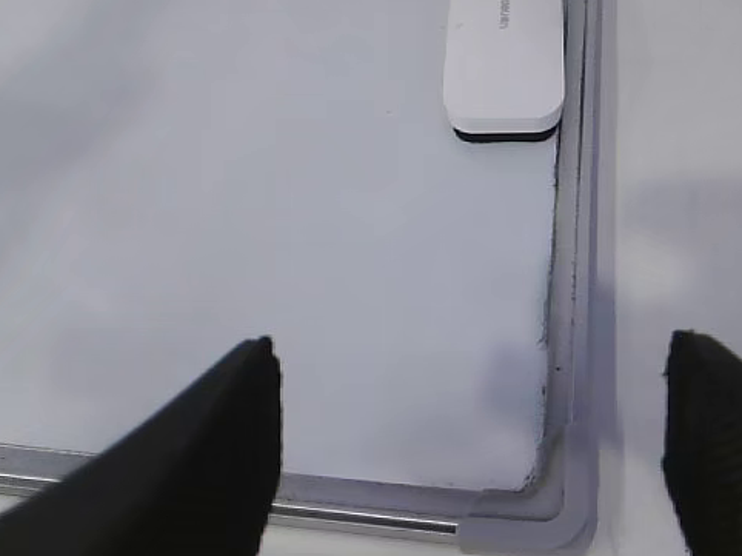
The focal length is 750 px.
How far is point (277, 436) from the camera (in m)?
0.118
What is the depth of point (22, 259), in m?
0.373
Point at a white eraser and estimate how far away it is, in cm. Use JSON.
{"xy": [505, 43], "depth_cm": 40.5}
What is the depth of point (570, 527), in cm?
28.1
